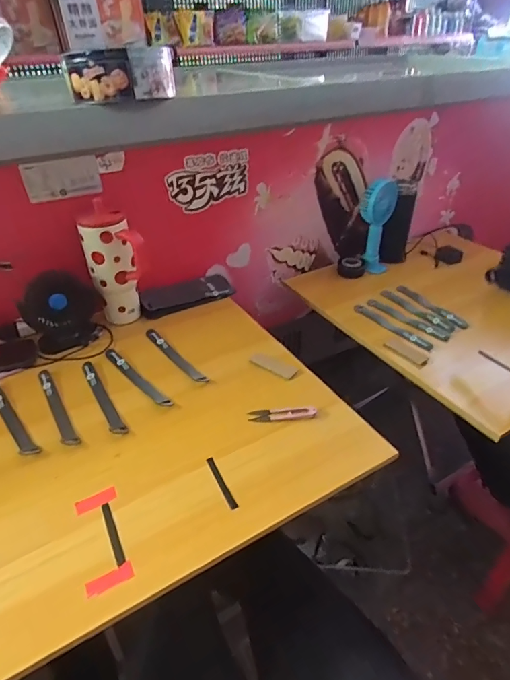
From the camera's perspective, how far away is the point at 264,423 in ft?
2.074

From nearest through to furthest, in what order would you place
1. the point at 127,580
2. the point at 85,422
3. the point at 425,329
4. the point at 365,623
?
the point at 127,580 < the point at 365,623 < the point at 85,422 < the point at 425,329

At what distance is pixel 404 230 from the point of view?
1.130 meters

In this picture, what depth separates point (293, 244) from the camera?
1.081m

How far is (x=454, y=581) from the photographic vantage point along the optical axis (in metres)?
0.982

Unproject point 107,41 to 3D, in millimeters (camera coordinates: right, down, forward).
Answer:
(-696, -1406, 1978)

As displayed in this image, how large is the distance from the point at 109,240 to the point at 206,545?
528mm

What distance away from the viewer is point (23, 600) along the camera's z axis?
1.451ft

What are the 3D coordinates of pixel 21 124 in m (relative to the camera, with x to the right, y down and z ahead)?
(-0.376, -0.345, 0.674)

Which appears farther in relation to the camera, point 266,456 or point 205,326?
point 205,326

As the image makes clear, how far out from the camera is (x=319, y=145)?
0.954 m

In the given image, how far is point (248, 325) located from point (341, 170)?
48.1 centimetres

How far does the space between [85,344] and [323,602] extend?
593mm

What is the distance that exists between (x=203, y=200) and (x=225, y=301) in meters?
0.219

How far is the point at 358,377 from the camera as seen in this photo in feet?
4.303

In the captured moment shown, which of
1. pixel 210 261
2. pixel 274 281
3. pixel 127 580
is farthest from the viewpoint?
pixel 274 281

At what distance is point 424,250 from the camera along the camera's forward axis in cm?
115.6

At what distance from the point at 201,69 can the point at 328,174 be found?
1.685 m

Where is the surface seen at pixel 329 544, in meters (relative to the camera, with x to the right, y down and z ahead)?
(0.189, 0.519, 1.067)

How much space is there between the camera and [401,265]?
1.189m

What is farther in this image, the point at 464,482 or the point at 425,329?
the point at 464,482

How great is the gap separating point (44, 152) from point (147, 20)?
1865 mm
